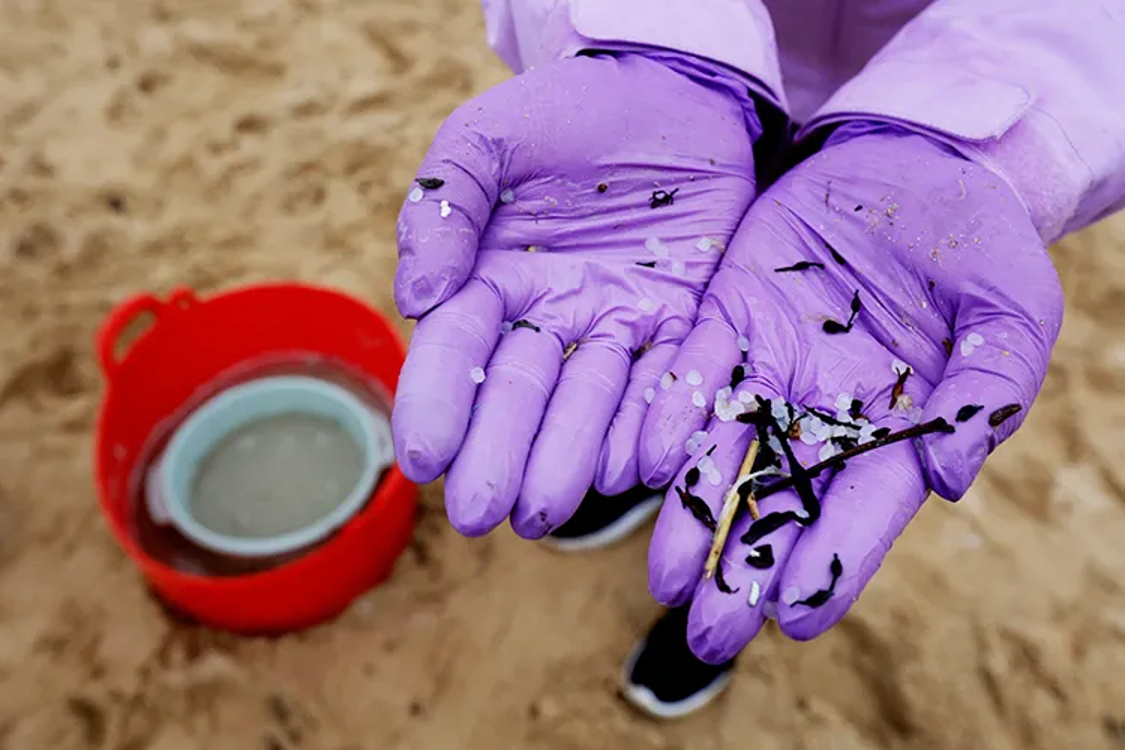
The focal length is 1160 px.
The black and white sneaker near (605,519) has a depth from the camera of ninety-nine centimetres.
The range from the camera to the shoe sole near (609,530) is ninety-nine centimetres.
The point at (872,237) lies at roughly seventy-six centimetres from the camera.
The direct distance between the point at (806,77) and the black and white sneaker near (605,519) works out to forty centimetres.
Measured from the camera, the point at (806,77) is ninety centimetres away.
The point at (872,237) lies at a distance from the shoe sole near (609,530) of about thirty-six centimetres.
Measured from the camera, the point at (1109,21) is seventy-six centimetres away.
